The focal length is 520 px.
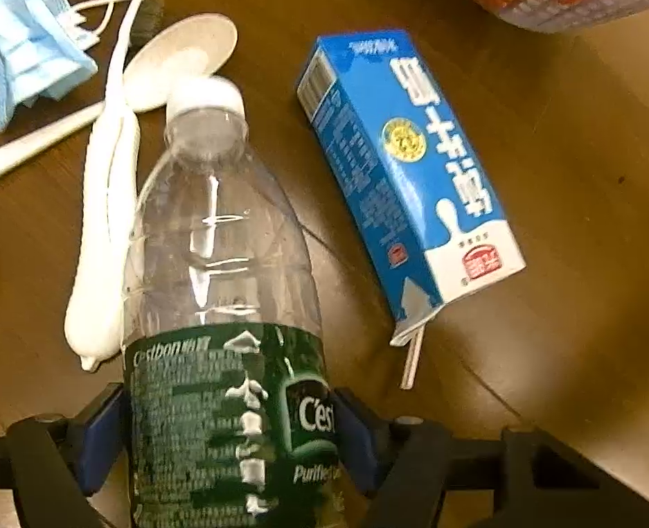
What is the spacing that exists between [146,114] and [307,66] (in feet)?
0.252

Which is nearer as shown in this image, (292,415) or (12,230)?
(292,415)

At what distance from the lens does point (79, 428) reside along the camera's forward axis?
96 mm

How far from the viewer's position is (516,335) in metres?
0.243

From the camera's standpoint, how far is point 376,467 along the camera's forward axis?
0.331 feet

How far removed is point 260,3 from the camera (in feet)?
0.850

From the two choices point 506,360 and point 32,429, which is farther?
point 506,360

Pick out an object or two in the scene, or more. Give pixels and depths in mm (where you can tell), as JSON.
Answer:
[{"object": "white plastic spoon", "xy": [174, 60], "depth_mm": 214}, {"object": "clear plastic bottle", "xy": [224, 261]}, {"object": "crumpled blue face mask", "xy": [30, 46], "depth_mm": 165}, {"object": "blue milk carton", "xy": [411, 177], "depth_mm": 197}, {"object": "white brush-like stick", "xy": [105, 218], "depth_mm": 184}]

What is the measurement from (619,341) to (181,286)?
0.256 metres

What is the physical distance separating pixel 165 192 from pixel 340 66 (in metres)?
0.098

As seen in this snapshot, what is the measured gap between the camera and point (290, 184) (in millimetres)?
229

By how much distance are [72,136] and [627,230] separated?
12.86 inches

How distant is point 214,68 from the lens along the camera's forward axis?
0.214 m

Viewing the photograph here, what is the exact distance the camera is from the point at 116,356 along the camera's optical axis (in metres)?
0.184

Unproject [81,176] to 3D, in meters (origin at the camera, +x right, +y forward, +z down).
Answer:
(-0.104, 0.201, -0.039)

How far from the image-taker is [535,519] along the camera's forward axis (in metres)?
0.065

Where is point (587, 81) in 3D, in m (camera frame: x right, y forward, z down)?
(0.201, 0.329, -0.132)
